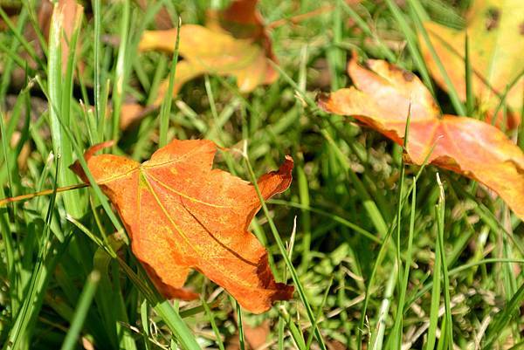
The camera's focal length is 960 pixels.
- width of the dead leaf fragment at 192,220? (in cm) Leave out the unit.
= 6.6
